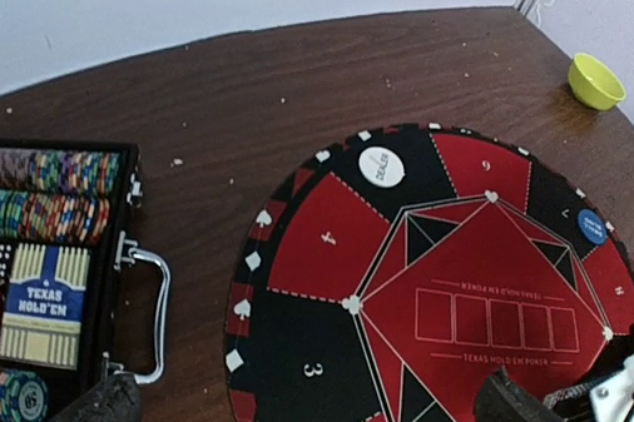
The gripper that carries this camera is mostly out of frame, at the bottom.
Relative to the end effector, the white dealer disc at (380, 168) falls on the right.
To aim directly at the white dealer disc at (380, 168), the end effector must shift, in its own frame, down.
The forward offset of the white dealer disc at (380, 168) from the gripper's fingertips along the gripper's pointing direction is 32.3cm.
